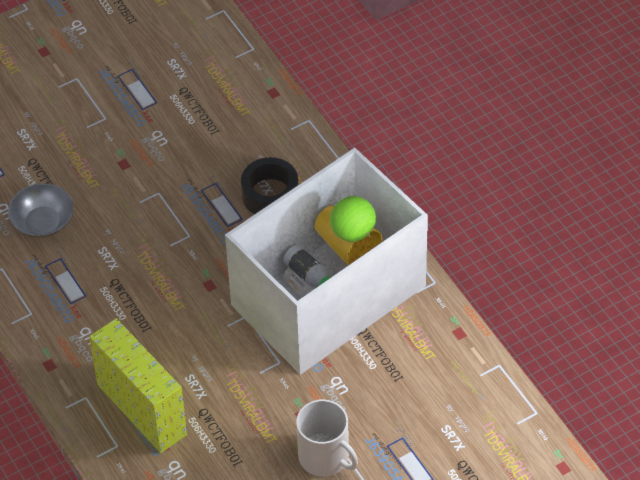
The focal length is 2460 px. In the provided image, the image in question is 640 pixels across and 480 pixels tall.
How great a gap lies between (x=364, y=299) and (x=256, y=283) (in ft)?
0.663

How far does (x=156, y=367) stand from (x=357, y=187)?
0.545 m

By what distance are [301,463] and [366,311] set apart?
31.6cm

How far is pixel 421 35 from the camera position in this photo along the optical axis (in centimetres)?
598.2

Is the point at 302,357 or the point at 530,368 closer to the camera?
the point at 302,357

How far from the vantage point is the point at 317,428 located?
14.253ft

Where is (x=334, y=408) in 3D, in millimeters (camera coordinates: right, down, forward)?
(25, 293, 4282)

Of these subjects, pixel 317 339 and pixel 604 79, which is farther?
pixel 604 79

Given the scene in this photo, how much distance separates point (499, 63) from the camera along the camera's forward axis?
5.925 m

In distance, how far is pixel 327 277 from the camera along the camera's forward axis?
4452 mm

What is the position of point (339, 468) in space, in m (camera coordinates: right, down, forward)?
(0.034, 0.400, 4.310)

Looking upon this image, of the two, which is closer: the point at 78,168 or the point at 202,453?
the point at 202,453

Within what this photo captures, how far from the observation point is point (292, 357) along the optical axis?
4.421 m

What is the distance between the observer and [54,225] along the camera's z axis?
464.1 cm

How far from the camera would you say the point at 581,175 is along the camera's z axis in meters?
5.721

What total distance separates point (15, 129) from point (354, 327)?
0.819 m

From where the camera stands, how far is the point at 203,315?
451.9 cm
